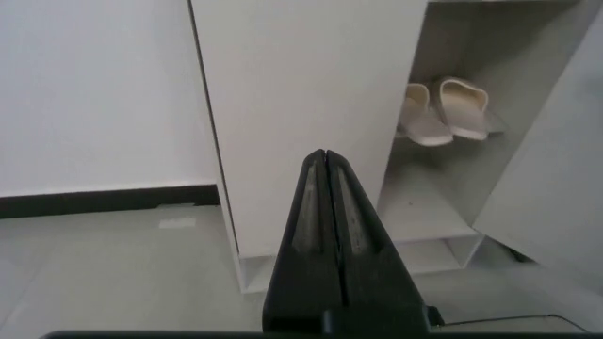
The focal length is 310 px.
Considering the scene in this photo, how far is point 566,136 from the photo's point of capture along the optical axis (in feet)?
1.486

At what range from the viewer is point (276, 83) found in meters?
0.373

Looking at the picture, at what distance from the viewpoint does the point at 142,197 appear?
76.1 cm

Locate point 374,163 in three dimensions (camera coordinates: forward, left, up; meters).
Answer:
(0.468, -0.113, 0.015)

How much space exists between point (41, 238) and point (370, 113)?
2.575ft

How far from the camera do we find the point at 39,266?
0.654m

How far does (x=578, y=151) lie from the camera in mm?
451

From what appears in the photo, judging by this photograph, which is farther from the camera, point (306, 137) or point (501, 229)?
point (501, 229)

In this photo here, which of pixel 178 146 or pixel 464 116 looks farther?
pixel 178 146

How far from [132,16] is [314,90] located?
1.249ft

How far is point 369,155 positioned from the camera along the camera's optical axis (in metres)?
0.457

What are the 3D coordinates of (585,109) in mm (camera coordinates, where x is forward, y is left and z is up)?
(426, -401, 89)

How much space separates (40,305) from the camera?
0.599m

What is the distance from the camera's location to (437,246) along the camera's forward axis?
28.98 inches

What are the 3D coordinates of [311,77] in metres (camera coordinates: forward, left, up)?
(0.373, -0.013, 0.116)

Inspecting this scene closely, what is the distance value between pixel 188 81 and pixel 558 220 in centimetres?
71.4

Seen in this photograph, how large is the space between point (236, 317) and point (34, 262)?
18.33 inches

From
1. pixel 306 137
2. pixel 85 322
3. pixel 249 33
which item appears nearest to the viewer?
pixel 249 33

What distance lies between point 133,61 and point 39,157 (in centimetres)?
32.7

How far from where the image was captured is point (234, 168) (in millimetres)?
445

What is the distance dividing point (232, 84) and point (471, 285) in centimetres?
66.7

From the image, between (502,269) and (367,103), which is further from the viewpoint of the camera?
(502,269)

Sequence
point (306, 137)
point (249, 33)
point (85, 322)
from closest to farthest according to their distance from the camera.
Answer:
point (249, 33), point (306, 137), point (85, 322)
